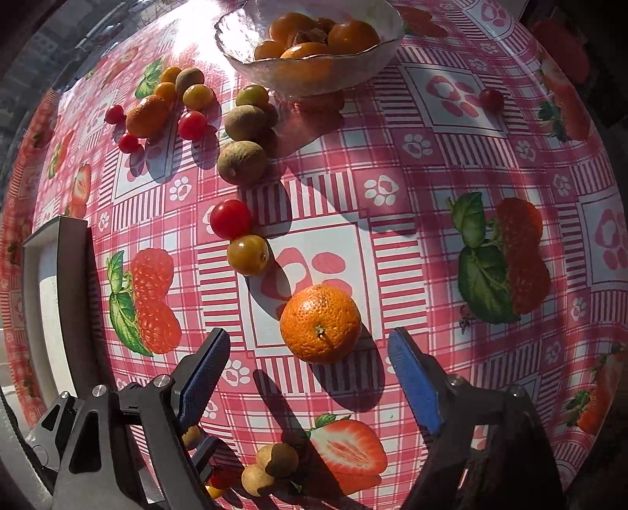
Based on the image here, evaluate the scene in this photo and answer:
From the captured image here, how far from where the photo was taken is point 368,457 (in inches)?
4.61

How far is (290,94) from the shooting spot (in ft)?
0.406

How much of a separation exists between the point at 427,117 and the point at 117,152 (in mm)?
263

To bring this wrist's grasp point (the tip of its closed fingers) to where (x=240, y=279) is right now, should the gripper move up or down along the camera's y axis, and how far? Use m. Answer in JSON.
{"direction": "up", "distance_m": 0.030}

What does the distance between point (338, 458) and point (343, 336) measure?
0.098 meters

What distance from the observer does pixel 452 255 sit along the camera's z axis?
0.116 metres

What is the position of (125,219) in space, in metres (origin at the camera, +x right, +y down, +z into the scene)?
(-0.146, -0.039, 0.149)

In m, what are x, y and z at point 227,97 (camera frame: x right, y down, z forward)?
(-0.061, -0.128, 0.141)

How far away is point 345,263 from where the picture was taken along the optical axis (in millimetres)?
124

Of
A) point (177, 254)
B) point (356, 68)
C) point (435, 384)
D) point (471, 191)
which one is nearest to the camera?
point (435, 384)

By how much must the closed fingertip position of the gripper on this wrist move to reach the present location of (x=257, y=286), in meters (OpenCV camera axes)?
(-0.029, -0.026, 0.001)

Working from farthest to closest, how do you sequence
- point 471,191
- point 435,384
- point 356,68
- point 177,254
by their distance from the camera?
1. point 177,254
2. point 471,191
3. point 356,68
4. point 435,384

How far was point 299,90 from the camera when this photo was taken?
0.114 meters

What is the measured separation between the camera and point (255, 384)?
129 mm

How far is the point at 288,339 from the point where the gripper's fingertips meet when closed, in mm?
30

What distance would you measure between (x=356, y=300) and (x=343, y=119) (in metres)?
0.108

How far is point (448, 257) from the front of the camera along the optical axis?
11.6 centimetres

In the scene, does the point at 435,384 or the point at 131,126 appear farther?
the point at 131,126

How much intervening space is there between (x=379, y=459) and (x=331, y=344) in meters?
0.102

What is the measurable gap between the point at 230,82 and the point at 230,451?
0.278m

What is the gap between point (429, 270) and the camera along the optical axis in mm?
117

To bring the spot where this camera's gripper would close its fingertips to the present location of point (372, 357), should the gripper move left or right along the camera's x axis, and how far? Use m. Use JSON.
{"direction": "right", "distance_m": 0.033}

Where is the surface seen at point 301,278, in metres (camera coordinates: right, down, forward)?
(-0.003, 0.006, 0.127)

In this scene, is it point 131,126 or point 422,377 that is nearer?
point 422,377

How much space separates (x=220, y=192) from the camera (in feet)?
0.448

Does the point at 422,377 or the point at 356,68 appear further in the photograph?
the point at 356,68

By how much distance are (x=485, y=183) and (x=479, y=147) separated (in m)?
0.027
